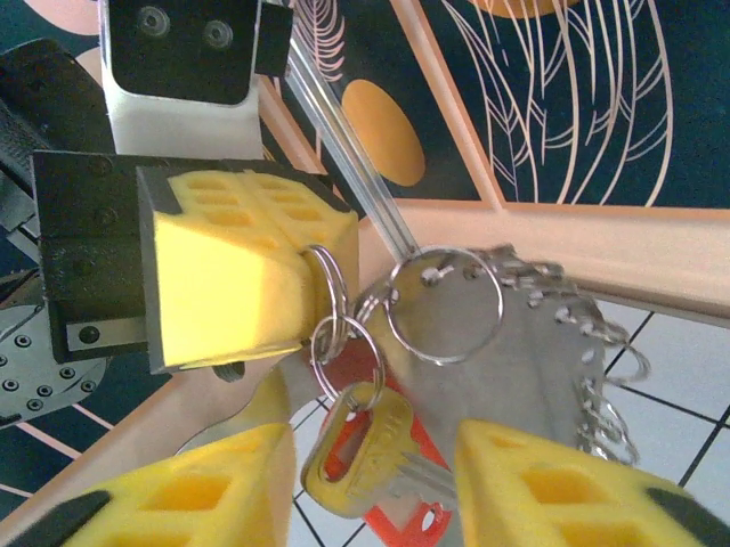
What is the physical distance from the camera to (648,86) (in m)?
0.35

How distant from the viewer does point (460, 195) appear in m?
0.64

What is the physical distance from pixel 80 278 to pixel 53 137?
8.4 centimetres

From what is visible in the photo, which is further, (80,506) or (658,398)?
(658,398)

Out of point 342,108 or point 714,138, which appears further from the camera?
point 342,108

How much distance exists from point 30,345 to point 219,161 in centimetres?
13.1

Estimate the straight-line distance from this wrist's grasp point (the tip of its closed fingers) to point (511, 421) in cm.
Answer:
4.8

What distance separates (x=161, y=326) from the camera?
9.6 centimetres

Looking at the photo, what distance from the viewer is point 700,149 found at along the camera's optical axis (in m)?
0.35

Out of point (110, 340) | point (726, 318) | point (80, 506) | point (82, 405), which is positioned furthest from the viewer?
point (82, 405)

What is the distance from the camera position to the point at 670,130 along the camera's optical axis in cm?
36.2

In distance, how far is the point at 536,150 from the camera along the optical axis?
480 millimetres

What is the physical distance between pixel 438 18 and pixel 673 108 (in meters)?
0.24

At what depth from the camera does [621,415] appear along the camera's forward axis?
399 mm

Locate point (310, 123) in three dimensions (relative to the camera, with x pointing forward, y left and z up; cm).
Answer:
(73.2, 8.8, 25.2)

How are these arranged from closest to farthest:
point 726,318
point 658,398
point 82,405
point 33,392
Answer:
point 33,392 → point 658,398 → point 726,318 → point 82,405

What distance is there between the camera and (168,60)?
0.447 feet

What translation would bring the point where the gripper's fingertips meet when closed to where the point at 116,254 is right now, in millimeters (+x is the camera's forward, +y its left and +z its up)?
(46, 79, 42)

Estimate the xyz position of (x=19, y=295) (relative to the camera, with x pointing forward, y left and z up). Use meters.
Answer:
(0.225, 0.174, -0.009)

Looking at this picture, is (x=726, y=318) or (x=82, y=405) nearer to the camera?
(x=726, y=318)

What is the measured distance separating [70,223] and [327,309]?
3.58 inches

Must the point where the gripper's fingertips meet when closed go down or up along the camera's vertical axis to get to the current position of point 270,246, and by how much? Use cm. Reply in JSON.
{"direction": "up", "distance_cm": 4.1}

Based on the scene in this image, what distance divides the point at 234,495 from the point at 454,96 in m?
0.53

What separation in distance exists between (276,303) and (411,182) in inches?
25.51

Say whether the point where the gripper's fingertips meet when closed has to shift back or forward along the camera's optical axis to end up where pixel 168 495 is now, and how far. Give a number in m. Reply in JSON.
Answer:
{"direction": "back", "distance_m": 0.024}

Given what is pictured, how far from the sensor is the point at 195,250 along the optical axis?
0.09m

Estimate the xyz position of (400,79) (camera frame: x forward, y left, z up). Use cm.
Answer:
(56.6, -4.6, 25.1)
